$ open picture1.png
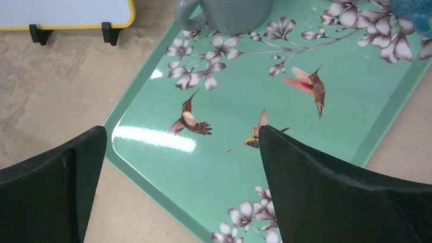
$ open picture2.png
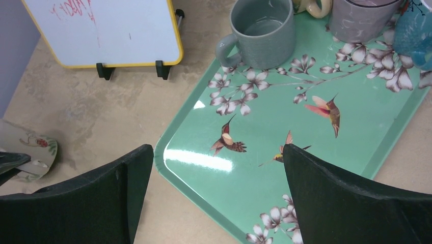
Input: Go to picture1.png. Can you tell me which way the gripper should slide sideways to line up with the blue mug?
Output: Right
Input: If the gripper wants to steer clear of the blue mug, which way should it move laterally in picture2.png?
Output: Left
